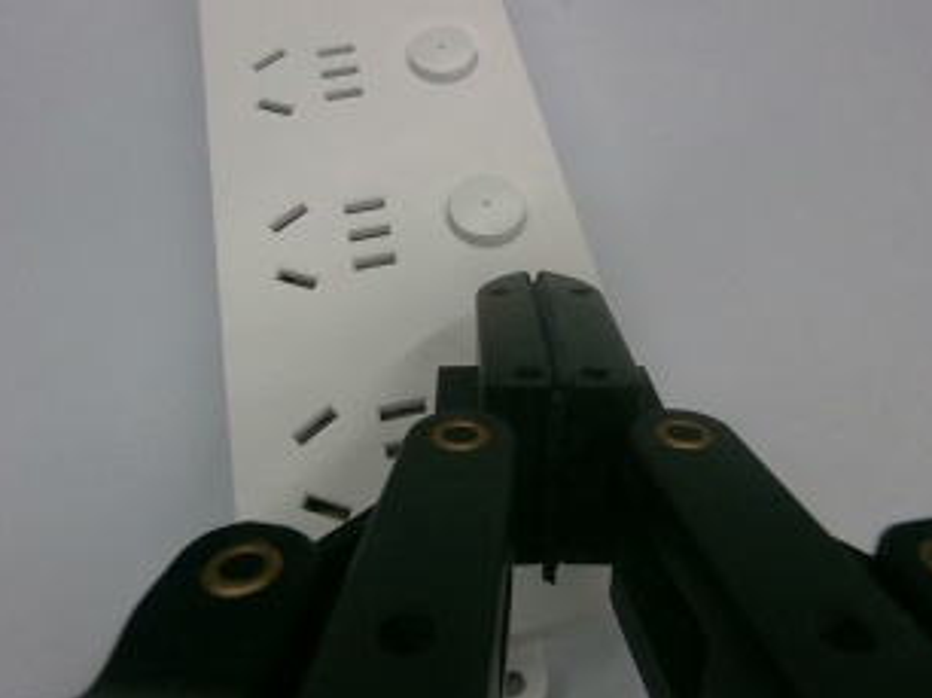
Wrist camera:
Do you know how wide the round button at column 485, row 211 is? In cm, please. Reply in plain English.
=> My estimate is 1.5cm.
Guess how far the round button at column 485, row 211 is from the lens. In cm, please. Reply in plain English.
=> 12.3cm, roughly.
